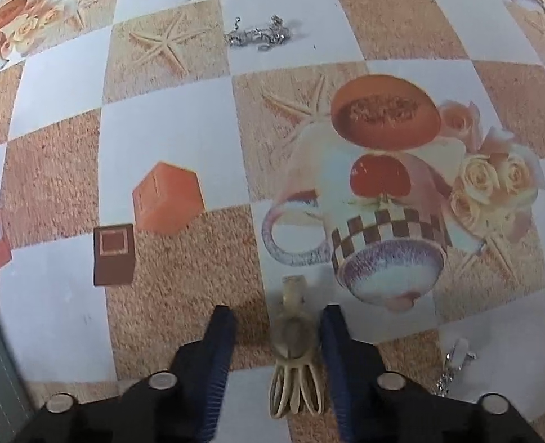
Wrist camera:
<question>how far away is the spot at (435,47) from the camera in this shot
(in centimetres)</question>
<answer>The spot at (435,47) sits about 16.0cm away.</answer>
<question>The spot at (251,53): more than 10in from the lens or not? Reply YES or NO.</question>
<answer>NO</answer>
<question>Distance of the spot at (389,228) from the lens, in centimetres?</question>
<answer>13.5cm or so.</answer>
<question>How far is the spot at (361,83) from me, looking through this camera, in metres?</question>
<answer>Maybe 0.153m.</answer>
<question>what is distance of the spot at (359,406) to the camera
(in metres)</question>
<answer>0.073m or so.</answer>
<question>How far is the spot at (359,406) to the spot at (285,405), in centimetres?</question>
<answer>roughly 5.5cm</answer>
